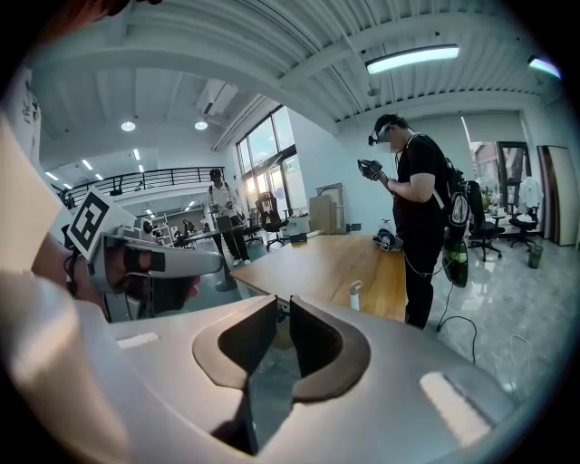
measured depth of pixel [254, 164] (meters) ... 5.25
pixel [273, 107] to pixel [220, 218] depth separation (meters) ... 2.39
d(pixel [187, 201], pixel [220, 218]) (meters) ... 5.63
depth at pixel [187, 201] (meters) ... 5.40
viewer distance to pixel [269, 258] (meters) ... 1.11
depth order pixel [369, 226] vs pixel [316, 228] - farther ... pixel [316, 228]
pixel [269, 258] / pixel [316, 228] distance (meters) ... 2.46
